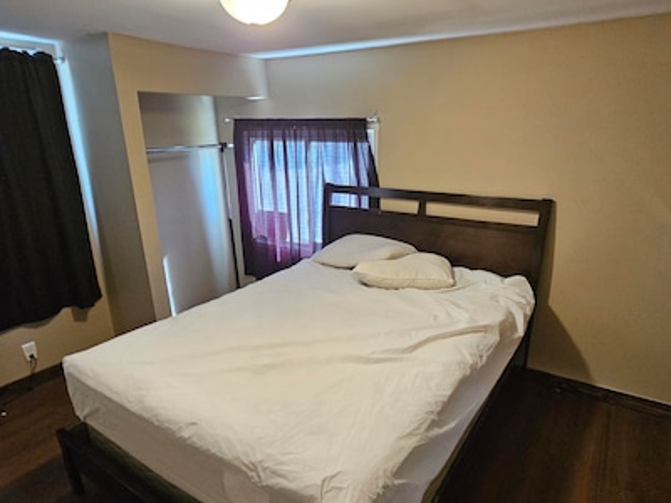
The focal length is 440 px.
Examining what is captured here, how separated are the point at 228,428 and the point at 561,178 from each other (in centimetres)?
232

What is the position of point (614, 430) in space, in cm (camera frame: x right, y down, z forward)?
(162, 104, 243)

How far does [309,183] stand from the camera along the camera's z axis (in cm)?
364

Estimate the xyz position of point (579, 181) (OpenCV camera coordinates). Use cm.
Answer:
(144, -40, 257)

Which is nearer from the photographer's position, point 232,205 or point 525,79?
point 525,79

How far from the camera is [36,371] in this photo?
10.1 feet

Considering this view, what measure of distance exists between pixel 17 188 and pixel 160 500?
7.24 ft

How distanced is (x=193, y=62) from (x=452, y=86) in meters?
1.78

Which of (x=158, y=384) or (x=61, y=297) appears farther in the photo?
(x=61, y=297)

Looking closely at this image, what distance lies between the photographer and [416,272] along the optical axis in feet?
8.79

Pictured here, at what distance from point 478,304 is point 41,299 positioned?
9.30 ft

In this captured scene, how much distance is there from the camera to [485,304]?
7.74 ft

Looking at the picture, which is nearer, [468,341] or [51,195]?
[468,341]

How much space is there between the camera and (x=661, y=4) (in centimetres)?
208

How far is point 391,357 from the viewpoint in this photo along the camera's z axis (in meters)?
1.85

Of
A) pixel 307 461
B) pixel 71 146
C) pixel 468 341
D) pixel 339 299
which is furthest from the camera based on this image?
pixel 71 146

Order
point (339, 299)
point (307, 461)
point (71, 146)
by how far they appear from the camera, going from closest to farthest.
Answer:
point (307, 461) → point (339, 299) → point (71, 146)

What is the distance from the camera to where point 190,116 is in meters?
3.79

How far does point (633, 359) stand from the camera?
2581 millimetres

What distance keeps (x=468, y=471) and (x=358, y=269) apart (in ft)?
4.30

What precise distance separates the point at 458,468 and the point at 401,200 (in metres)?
1.93

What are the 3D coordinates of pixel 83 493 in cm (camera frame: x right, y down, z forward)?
(-121, 117, 206)

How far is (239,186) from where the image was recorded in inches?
159
